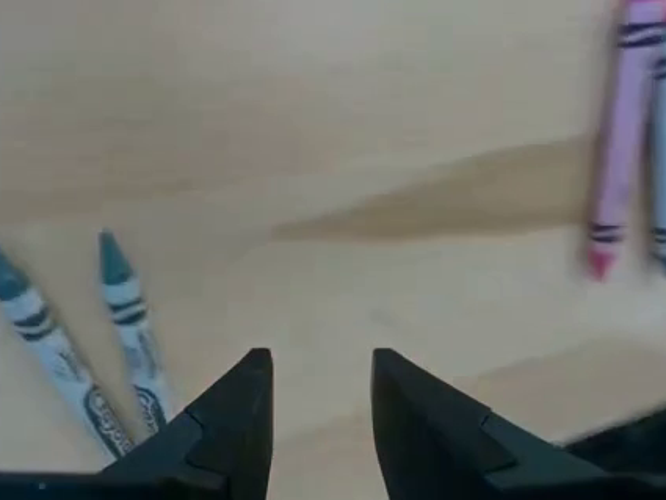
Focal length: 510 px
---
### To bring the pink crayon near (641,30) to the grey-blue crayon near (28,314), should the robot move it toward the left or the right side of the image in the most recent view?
left

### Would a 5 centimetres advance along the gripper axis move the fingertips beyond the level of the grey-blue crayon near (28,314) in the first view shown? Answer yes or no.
Yes

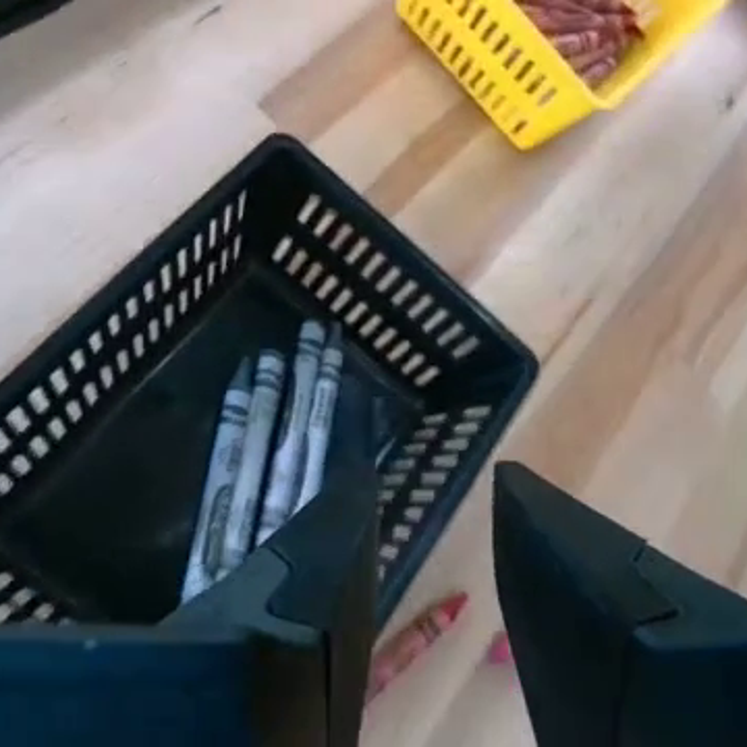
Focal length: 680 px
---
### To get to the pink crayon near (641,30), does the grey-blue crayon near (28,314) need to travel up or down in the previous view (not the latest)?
up

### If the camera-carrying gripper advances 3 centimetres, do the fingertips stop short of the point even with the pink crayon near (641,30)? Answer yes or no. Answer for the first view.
Yes

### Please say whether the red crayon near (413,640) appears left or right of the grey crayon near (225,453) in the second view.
right

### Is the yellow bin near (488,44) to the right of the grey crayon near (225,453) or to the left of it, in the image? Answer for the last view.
right

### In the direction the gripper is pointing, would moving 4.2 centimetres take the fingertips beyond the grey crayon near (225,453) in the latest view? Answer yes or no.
No

